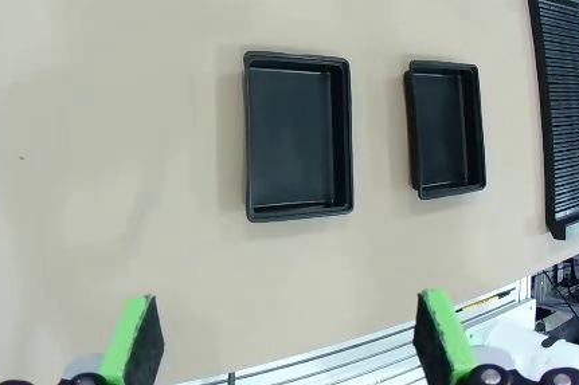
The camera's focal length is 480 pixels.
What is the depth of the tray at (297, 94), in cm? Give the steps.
Real span ≈ 18.8 cm
Opposite edges: (297, 55), (299, 217)
Span in pixels = √((299 − 297)² + (217 − 55)²) = 162 px
Depth = focal length × real span / span in pixels = 480 × 18.8 / 162 = 55.7 cm
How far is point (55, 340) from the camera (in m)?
0.46
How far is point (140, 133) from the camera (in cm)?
50.3
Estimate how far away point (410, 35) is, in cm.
66.5
